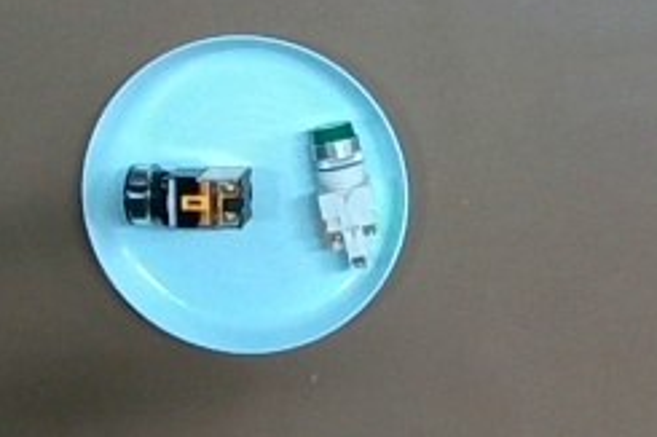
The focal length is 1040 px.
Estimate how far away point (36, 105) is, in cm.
59.3
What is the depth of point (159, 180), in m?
0.57
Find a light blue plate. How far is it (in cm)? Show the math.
Position in the image: (226, 100)
Edge pixels: (84, 194), (408, 194)
Apparent span = 408 − 84 = 324 px
Physical span ≈ 18.5 cm
Distance from the camera = focal length × physical span / apparent span = 1040 × 18.5 / 324 = 59.4 cm
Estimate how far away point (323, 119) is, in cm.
59.2
